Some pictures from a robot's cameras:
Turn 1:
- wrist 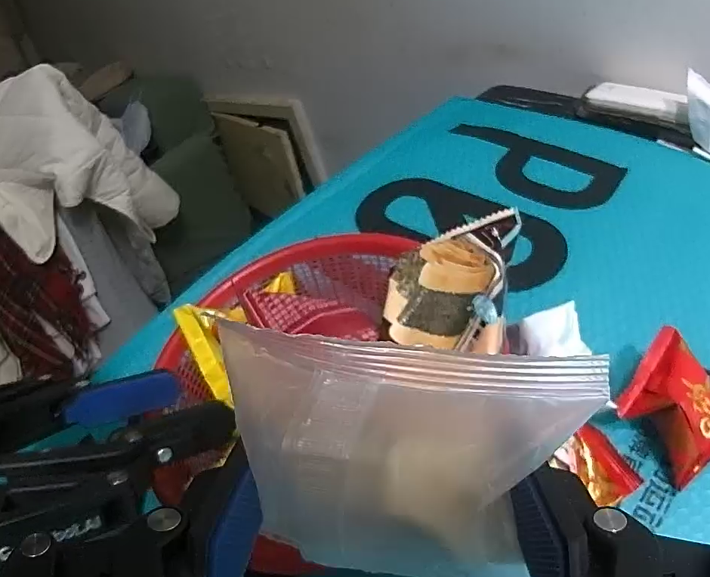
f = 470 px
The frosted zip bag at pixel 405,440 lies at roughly 9cm from the camera.
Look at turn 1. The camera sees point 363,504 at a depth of 9cm.
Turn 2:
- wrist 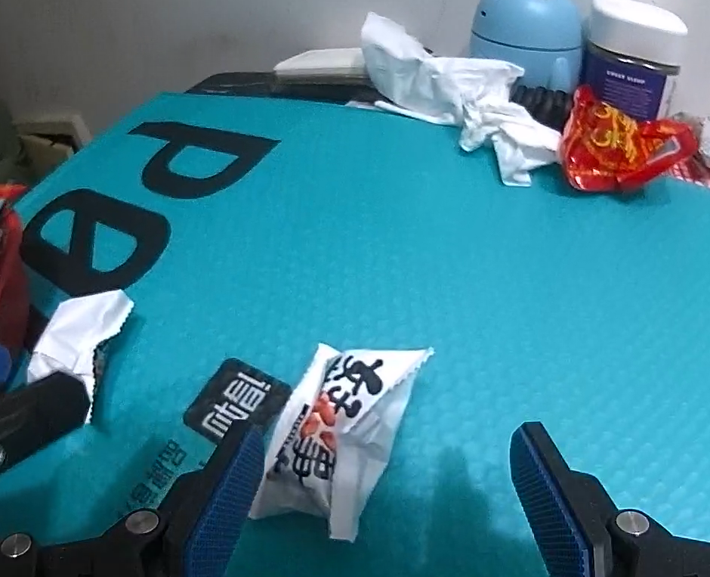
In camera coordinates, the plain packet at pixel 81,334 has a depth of 19cm.
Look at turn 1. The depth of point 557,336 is 21cm.
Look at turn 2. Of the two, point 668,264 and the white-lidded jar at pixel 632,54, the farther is the white-lidded jar at pixel 632,54.
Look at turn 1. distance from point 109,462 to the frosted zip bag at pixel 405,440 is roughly 10cm
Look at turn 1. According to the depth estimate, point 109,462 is 13cm from the camera.
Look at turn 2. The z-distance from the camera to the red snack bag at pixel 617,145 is 23cm.
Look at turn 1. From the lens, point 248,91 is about 96cm away.
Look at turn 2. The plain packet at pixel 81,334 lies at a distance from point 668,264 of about 29cm.
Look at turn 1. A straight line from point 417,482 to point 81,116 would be 75cm long.
